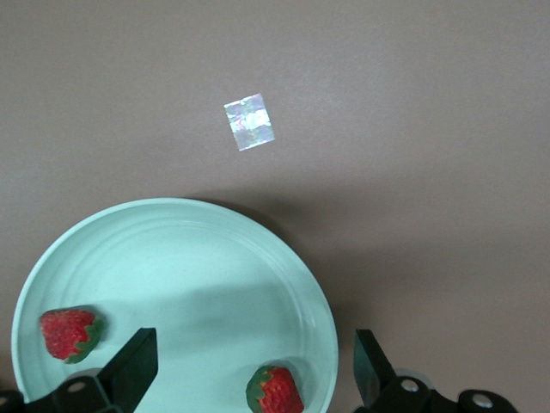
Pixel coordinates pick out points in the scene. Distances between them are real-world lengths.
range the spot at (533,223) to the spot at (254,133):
0.190 meters
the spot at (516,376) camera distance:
0.232 meters
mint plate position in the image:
(206,249)
